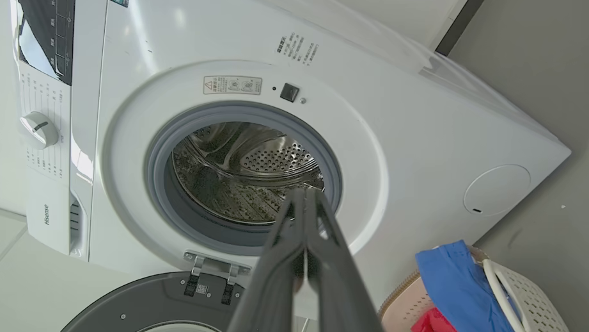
[request] How far from the camera would you say the point at (128, 75) is?
A. 20.9 cm
B. 42.6 cm
C. 86.9 cm
[reply] B
[request] Which object lies further away from the lens, the point at (264, 0) or the point at (11, 177)?
A. the point at (264, 0)
B. the point at (11, 177)
[reply] B
[request] Need the farther of the point at (2, 113) and the point at (585, 72) from the camera.
A. the point at (585, 72)
B. the point at (2, 113)
[reply] B
